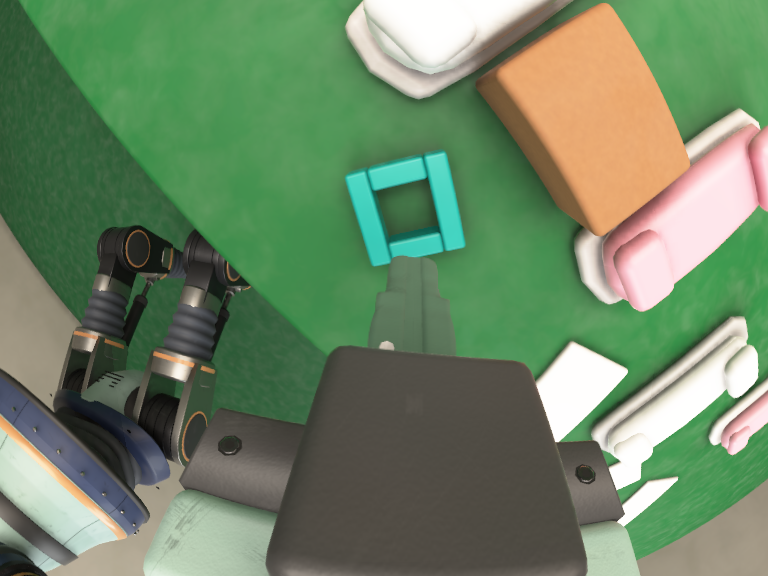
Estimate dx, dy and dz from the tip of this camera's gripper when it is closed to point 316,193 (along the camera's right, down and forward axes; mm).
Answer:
(-71, -73, 118)

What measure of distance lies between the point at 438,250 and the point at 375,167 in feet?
0.272

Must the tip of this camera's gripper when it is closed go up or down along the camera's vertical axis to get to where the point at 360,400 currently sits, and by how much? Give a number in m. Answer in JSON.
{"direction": "down", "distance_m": 0.021}

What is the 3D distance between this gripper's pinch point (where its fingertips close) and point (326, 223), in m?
0.153

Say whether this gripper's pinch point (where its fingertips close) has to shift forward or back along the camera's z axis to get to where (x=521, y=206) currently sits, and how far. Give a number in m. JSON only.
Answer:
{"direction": "forward", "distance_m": 0.109}

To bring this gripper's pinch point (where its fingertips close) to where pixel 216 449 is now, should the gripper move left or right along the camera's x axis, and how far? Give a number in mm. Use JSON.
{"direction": "left", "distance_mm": 44}

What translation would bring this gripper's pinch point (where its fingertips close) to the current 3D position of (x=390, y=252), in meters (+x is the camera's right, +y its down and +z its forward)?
(-0.008, -0.022, 0.116)

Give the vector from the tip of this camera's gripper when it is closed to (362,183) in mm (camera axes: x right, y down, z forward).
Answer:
(-30, -72, 90)

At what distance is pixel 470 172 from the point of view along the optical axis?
26.8 centimetres

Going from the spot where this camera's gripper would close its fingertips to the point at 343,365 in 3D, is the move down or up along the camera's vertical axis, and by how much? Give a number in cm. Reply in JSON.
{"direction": "down", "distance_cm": 1.8}

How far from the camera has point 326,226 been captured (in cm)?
30.0

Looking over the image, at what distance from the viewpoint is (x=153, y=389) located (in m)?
0.544

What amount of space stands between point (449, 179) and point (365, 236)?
0.264ft

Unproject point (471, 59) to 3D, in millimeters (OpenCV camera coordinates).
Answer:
(62, -163, 207)

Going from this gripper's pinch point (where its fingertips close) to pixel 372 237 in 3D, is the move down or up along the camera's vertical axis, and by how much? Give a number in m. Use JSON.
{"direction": "up", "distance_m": 0.033}

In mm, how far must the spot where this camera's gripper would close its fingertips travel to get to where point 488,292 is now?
172

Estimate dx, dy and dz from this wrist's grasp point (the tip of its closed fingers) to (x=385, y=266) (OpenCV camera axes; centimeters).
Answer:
(-1.2, -1.2, 14.6)

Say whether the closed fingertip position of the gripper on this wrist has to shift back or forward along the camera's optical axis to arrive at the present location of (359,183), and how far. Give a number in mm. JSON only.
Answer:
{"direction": "forward", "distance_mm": 90}

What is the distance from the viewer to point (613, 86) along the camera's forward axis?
155 mm

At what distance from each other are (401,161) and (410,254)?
76mm
